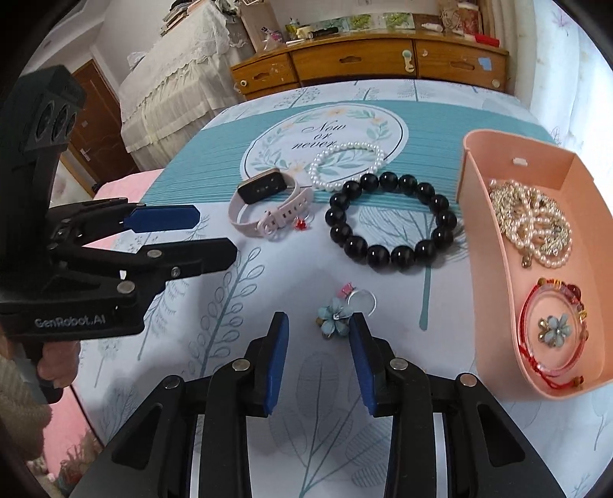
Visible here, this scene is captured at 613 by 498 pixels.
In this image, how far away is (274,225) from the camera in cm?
17.9

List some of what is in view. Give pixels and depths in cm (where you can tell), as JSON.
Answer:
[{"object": "black bead bracelet", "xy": [391, 222]}, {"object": "lace cover", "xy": [180, 84]}, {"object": "peach tray", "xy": [471, 215], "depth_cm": 12.3}, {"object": "red cord bracelet", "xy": [552, 330]}, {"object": "pink watch", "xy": [268, 207]}, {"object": "small red charm", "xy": [301, 224], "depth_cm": 17.5}]

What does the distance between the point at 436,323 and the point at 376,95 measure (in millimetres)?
347

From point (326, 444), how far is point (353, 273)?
0.105 m

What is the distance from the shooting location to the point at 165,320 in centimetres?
17.2

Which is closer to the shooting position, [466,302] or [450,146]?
[466,302]

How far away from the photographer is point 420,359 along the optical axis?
0.362 ft

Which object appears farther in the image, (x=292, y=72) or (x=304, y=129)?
(x=292, y=72)

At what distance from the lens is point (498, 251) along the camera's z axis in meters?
0.083

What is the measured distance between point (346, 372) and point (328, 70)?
102.8 cm

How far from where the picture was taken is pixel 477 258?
0.370 feet

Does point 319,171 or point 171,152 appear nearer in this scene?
point 319,171

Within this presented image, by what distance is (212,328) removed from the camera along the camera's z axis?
0.509ft

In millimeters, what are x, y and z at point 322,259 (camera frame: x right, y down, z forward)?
(4, -2, 160)

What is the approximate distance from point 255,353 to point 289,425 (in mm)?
59

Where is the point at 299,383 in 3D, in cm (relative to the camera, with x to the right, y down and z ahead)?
(-0.9, 6.8, 12.1)

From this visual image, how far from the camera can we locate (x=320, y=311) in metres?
0.135

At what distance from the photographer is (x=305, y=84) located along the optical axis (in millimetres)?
807
